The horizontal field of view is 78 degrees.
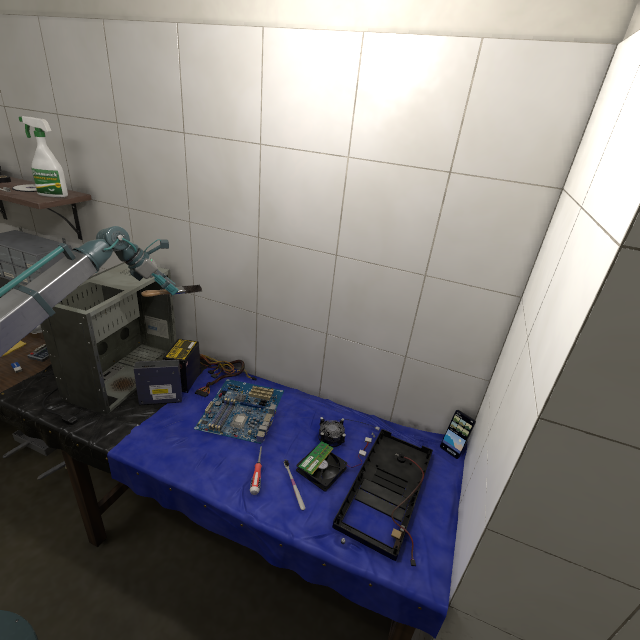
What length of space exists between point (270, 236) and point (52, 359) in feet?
2.784

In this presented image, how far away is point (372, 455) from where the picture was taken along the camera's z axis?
1330 mm

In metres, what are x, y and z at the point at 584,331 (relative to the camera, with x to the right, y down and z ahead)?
(0.389, 0.017, 0.578)

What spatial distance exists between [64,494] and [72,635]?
2.158 feet

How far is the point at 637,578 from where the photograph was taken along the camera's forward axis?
28.23 inches

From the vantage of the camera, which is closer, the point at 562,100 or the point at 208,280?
the point at 562,100

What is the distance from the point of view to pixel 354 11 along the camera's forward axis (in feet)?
3.274

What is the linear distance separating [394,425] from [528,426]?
0.803 m

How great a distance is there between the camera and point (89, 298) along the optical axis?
1405 mm

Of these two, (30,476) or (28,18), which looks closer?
(28,18)

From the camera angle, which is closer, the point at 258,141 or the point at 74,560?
the point at 258,141

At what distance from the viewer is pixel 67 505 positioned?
185.3 centimetres

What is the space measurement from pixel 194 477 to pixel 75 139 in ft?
4.359

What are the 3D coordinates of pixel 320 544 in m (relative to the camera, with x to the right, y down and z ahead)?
(0.001, 0.596, 1.042)

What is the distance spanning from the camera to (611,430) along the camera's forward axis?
2.045 ft

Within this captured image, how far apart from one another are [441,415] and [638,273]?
3.126 ft

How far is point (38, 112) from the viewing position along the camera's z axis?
1.515 metres

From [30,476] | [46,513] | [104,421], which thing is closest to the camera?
[104,421]

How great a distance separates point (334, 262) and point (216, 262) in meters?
0.479

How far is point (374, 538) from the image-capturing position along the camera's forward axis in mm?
1067

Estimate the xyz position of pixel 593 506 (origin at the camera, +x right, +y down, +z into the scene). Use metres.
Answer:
(0.481, 0.328, 0.691)

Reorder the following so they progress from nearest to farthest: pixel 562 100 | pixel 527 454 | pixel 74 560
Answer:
pixel 527 454, pixel 562 100, pixel 74 560

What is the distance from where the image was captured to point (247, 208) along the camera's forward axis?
4.400ft
